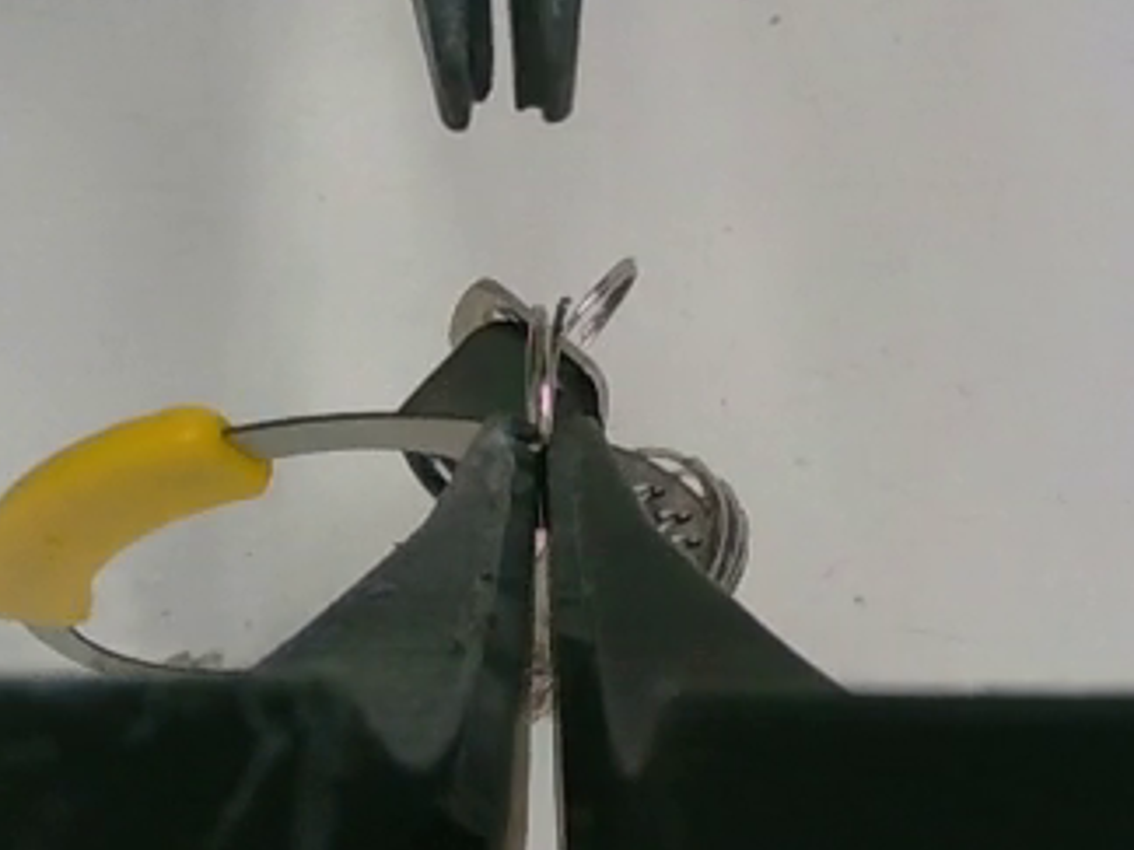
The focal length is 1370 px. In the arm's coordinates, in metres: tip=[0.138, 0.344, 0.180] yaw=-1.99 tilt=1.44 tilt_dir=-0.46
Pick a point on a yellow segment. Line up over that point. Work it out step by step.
Yellow segment: at (169, 466)
Where the gripper would land: (284, 765)
Error right in the picture ≈ -0.038 m
Error up in the picture ≈ 0.002 m
Picture right, in the arm's axes = (cos(yaw), sin(yaw)) = (cos(-1.99), sin(-1.99)) = (-0.407, -0.913)
Picture up, in the arm's axes = (-sin(yaw), cos(yaw)) = (0.913, -0.407)
Move = error right · picture right + error up · picture up = -0.038 · (-0.407, -0.913) + 0.002 · (0.913, -0.407) = (0.017, 0.034) m
New position = tip + move = (0.138, 0.344) + (0.017, 0.034) = (0.155, 0.378) m
Length of the move = √(0.017² + 0.034²) = 0.038 m
Lined up before the move (within 0.02 m)? 0.038 ≥ 0.02, so no
